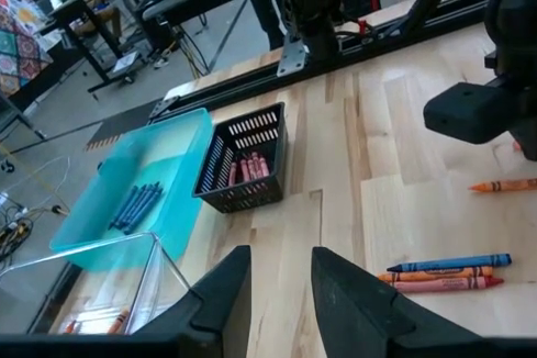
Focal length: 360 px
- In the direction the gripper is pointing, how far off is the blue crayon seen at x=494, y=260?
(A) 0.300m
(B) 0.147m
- (B)
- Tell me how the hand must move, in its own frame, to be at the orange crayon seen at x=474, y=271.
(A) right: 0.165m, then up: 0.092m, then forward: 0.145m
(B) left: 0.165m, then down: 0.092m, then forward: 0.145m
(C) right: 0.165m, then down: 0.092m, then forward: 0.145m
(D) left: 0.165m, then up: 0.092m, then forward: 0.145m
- (C)
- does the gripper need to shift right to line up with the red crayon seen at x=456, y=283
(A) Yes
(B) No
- (A)
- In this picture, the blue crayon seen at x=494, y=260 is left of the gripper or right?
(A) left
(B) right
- (B)
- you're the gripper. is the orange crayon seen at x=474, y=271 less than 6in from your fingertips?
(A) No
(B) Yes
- (A)
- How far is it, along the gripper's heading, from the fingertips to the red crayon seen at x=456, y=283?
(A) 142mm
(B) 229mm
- (A)
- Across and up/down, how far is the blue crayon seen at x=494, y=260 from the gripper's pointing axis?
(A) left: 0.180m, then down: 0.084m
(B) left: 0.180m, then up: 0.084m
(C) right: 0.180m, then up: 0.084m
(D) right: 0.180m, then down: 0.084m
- (D)
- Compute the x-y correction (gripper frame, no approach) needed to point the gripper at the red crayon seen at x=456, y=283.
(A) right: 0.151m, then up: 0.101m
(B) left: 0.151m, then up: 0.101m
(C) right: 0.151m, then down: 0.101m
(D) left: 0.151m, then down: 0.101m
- (C)
